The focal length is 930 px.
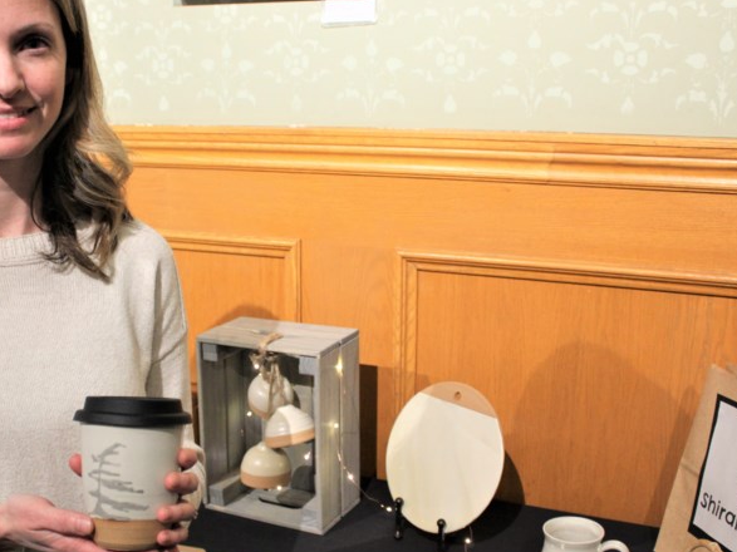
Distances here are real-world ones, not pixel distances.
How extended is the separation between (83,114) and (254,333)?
2.11 ft

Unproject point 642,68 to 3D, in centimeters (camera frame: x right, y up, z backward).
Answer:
(45, 34, -157)

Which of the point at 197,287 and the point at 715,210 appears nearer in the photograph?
the point at 715,210

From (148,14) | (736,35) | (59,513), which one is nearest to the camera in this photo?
(59,513)

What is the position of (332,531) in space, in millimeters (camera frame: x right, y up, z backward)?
(-63, -443, -1605)

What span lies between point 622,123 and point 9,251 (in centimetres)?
103

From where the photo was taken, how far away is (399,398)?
1791mm

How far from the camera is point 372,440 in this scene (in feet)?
6.02

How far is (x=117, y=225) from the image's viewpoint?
3.57 ft

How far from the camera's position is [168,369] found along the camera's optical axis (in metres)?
1.09

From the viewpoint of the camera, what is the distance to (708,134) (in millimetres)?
1555

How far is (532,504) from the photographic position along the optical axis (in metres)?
1.73

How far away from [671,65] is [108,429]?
1120 mm

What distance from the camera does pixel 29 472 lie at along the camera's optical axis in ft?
3.17

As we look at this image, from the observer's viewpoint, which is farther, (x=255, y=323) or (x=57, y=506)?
(x=255, y=323)

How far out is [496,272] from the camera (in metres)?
1.68

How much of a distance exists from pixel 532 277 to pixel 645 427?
32cm

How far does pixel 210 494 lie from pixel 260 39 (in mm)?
875

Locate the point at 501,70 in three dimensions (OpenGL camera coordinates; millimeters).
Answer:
(230, 357, -1658)

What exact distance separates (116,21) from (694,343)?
1305 mm

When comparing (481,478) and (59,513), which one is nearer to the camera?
(59,513)

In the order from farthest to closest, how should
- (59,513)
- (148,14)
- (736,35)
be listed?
1. (148,14)
2. (736,35)
3. (59,513)

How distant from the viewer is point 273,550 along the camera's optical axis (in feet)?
5.02
